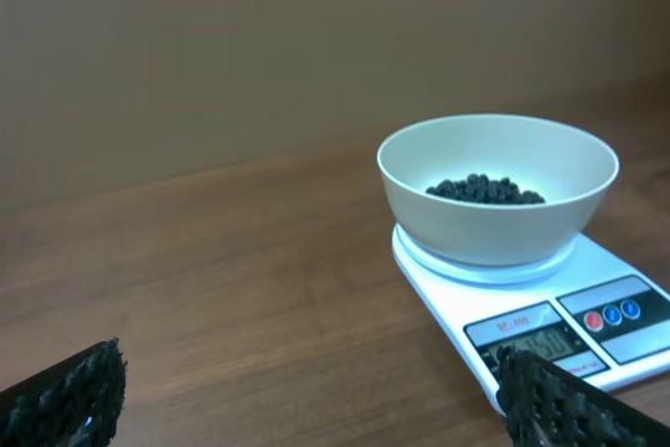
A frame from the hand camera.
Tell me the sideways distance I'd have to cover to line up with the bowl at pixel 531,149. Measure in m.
Something like 0.185m right.

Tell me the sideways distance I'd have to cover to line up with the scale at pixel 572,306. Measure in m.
Something like 0.173m right.

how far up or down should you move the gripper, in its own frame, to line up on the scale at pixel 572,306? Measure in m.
Go 0.099m down.

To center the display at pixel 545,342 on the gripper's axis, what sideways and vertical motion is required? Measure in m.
You'd move 0.144m right and 0.109m down.

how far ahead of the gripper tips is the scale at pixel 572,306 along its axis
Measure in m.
About 0.152m along the axis.

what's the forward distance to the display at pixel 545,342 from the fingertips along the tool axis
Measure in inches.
5.0in ahead.

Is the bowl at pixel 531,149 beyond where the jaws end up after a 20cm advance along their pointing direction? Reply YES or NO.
YES

